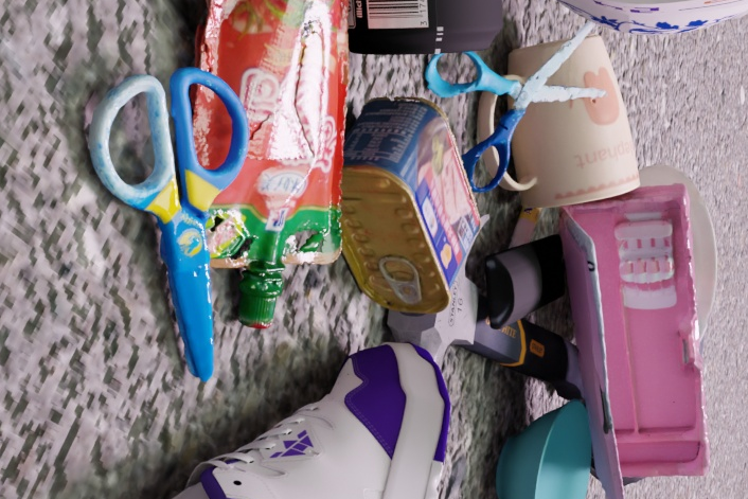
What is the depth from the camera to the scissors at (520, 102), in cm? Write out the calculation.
Opposite edges: (426, 64), (594, 29)
Physical size across the view: about 10.5 cm
Apparent size = sqrt((594 - 426)^2 + (64 - 29)^2) = 172 px
Focal length: about 970 px
Depth = focal length * physical size / apparent size = 970 * 10.5 / 172 = 59.2 cm
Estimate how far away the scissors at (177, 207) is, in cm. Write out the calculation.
Opposite edges: (228, 84), (186, 363)
Physical size across the view: about 10.9 cm
Apparent size = sqrt((228 - 186)^2 + (363 - 84)^2) = 282 px
Depth = focal length * physical size / apparent size = 970 * 10.9 / 282 = 37.5 cm
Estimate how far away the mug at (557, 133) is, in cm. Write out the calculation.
Opposite edges: (537, 44), (570, 205)
Physical size across the view: about 11.0 cm
Apparent size = sqrt((570 - 537)^2 + (205 - 44)^2) = 164 px
Depth = focal length * physical size / apparent size = 970 * 11.0 / 164 = 65.1 cm
